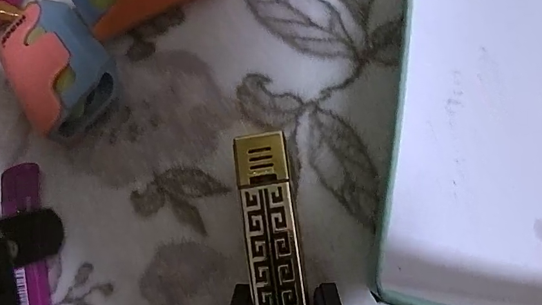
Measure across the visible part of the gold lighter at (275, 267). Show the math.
Physical span ≈ 1.5 cm
Endpoints: (249, 271), (302, 264)
Span in the image = sqrt((302 - 249)^2 + (271 - 264)^2) = 53 px
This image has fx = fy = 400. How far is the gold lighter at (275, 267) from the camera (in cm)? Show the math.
Distance from the camera = focal length * physical span / span in the image = 400 * 1.5 / 53 = 11.3 cm
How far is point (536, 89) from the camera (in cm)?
12.4
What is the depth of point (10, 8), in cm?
15.2
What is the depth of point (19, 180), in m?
0.137
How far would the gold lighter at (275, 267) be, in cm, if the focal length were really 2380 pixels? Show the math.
Distance from the camera = focal length * physical span / span in the image = 2380 * 1.5 / 53 = 67.4 cm
